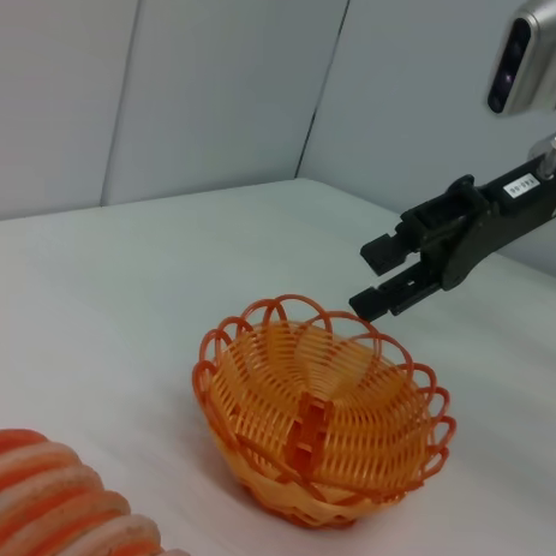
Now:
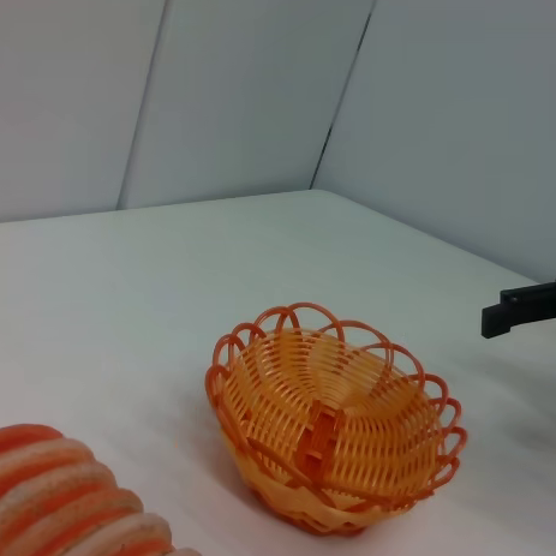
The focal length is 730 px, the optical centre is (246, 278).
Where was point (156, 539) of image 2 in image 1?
[144, 541]
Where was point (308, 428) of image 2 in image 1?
[297, 421]
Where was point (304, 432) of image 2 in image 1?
[293, 426]
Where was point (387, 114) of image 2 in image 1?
[370, 101]
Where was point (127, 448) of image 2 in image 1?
[115, 448]
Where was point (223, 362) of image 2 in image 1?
[210, 357]
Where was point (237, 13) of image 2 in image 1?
[215, 4]
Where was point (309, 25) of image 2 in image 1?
[288, 14]
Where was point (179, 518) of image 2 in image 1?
[169, 517]
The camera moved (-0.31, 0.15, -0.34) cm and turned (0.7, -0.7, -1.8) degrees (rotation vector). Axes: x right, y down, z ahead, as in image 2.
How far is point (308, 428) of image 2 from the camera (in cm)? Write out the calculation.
Same point in image 1: (297, 421)
Lens distortion: small
Without the rotation = (297, 421) rotated by (-0.7, 0.7, 1.8) degrees = (301, 432)
Parallax in x = 301 - 308 = -7 px, too small to triangulate
Depth by eye ≈ 37.2 cm
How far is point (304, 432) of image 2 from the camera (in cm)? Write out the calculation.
Same point in image 1: (293, 426)
Lens distortion: small
Without the rotation = (293, 426) rotated by (-0.7, 0.7, 1.8) degrees = (297, 437)
Parallax in x = 297 - 304 = -7 px, too small to triangulate
Depth by eye ≈ 37.0 cm
